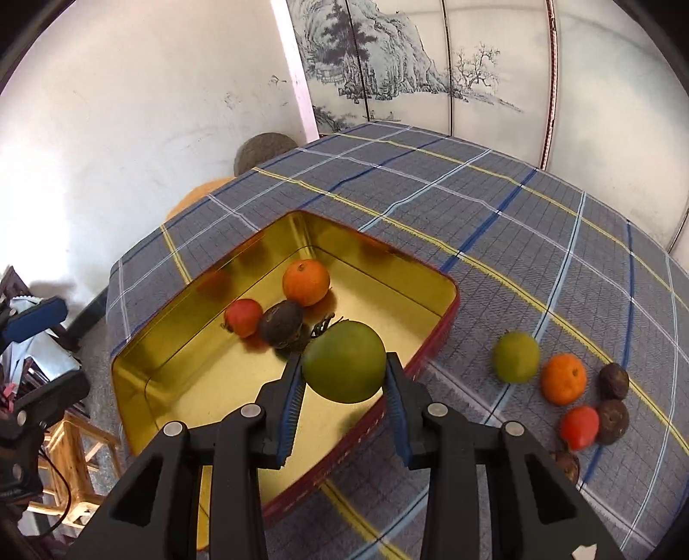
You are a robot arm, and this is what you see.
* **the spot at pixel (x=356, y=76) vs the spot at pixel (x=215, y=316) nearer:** spot at pixel (x=215, y=316)
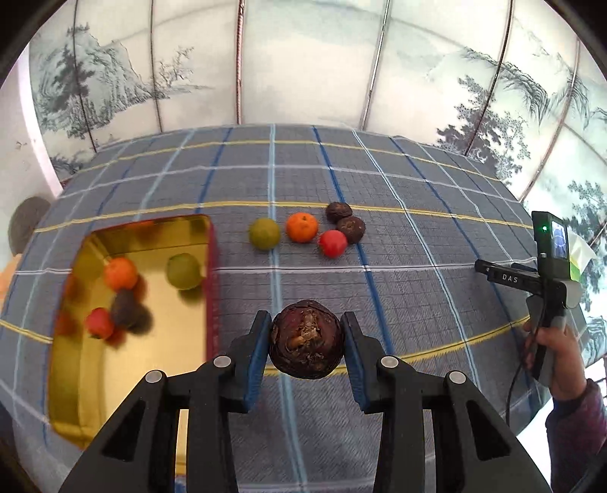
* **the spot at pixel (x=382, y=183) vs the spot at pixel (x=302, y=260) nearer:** spot at pixel (x=302, y=260)
